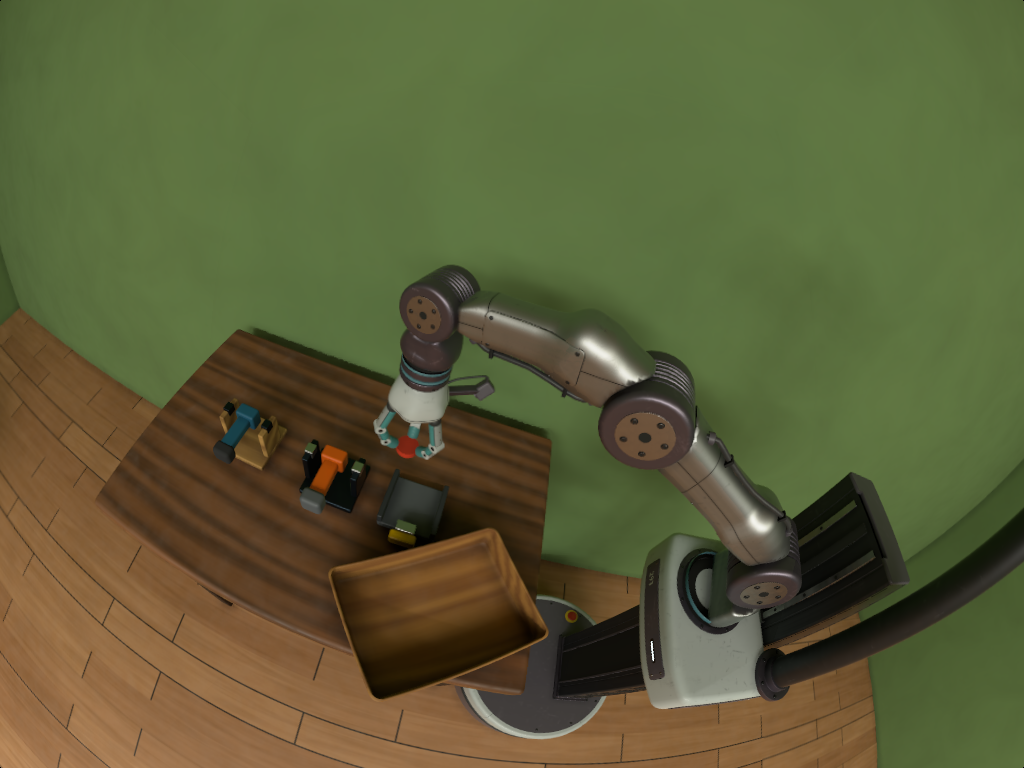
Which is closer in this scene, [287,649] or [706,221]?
[706,221]

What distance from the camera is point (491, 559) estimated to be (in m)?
0.665

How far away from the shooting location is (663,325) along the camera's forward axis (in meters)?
0.758

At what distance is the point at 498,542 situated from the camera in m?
0.638

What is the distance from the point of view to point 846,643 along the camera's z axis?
0.269 meters

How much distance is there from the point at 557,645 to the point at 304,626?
893 mm

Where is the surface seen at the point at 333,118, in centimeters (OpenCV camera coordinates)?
(-33.7, -50.2, 55.3)

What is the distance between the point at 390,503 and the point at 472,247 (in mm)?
510

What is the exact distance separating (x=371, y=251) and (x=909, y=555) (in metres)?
3.434

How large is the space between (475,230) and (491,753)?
156.6cm

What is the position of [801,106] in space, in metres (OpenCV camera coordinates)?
(0.509, -0.488, 0.413)

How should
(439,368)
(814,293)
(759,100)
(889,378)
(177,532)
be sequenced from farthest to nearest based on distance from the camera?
(889,378), (814,293), (177,532), (759,100), (439,368)

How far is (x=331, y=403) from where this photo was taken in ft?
2.626

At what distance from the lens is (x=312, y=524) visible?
1.962 feet

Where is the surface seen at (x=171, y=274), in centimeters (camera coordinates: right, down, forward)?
(-104.3, -33.5, 82.0)

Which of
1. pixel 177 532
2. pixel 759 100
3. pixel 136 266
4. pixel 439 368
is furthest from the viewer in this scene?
pixel 136 266

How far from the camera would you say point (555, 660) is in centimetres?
101.5

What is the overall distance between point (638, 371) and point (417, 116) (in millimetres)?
585

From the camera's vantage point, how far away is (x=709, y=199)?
574 mm

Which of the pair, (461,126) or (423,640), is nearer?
(423,640)

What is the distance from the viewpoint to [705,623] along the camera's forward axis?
420 millimetres

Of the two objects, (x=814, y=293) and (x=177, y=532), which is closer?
(x=177, y=532)

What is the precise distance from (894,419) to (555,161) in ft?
4.168
